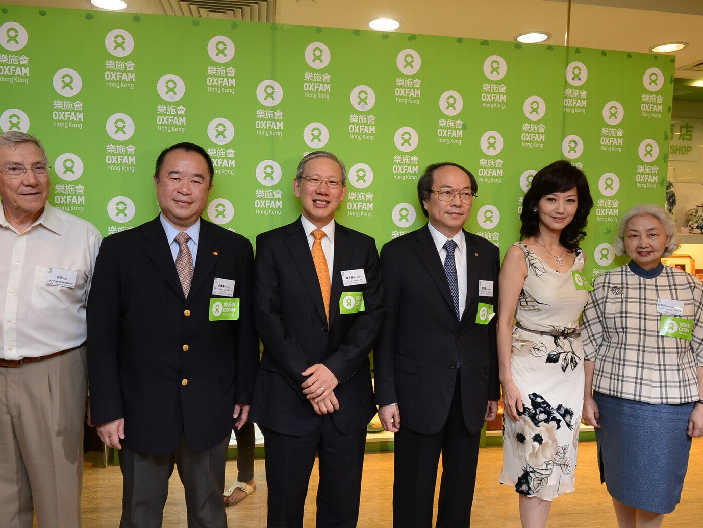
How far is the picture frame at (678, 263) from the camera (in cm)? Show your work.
Edges: (662, 258), (695, 269)
Physical size ≈ 23.3 cm
Size in pixels = √((695 - 662)² + (269 - 258)²) = 35 px
Focal length ≈ 520 px
Depth = focal length · physical size / size in pixels = 520 · 23.3 / 35 = 346.2 cm
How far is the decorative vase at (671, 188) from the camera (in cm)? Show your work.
Edges: (673, 167), (670, 214)
Physical size ≈ 30.4 cm
Size in pixels = √((673 - 670)² + (214 - 167)²) = 47 px
Depth = focal length · physical size / size in pixels = 520 · 30.4 / 47 = 336.3 cm
